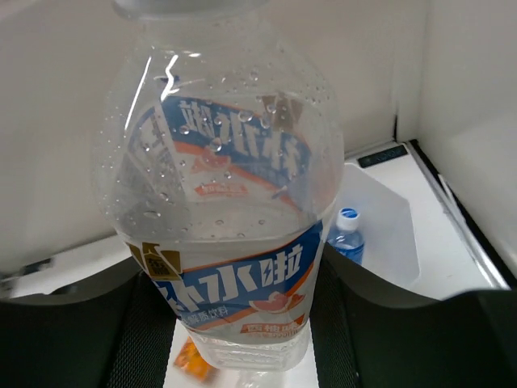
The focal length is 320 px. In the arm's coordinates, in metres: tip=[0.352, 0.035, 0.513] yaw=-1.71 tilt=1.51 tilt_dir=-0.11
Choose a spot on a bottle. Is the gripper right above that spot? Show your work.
Bottle: pixel (345, 238)
Where the gripper would land: (352, 369)
Gap right in the picture ≈ 0.029 m, ignoring height (the point only appears left of the landing spot because of the viewpoint)
Gap up in the picture ≈ 0.167 m
Picture right, in the arm's axes = (cos(yaw), sin(yaw)) = (cos(-1.71), sin(-1.71)) = (-0.139, -0.990)
Picture up, in the arm's axes = (-sin(yaw), cos(yaw)) = (0.990, -0.139)
Move = gap right × picture right + gap up × picture up = 0.029 × (-0.139, -0.990) + 0.167 × (0.990, -0.139) = (0.161, -0.052) m
Target = tip + move = (0.352, 0.035) + (0.161, -0.052) = (0.513, -0.017) m
Distance to move = √(0.161² + (-0.052)²) = 0.169 m
Lined up (within 0.02 m)? 0.169 ≥ 0.02, so no
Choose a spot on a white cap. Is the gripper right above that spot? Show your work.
White cap: pixel (347, 221)
Where the gripper would land: (352, 369)
Gap right in the picture ≈ 0.038 m
Gap up in the picture ≈ 0.182 m
Picture right, in the arm's axes = (cos(yaw), sin(yaw)) = (cos(-1.71), sin(-1.71)) = (-0.139, -0.990)
Picture up, in the arm's axes = (-sin(yaw), cos(yaw)) = (0.990, -0.139)
Move = gap right × picture right + gap up × picture up = 0.038 × (-0.139, -0.990) + 0.182 × (0.990, -0.139) = (0.175, -0.063) m
Target = tip + move = (0.352, 0.035) + (0.175, -0.063) = (0.527, -0.028) m
Distance to move = √(0.175² + (-0.063)²) = 0.186 m
Lined up (within 0.02 m)? 0.186 ≥ 0.02, so no
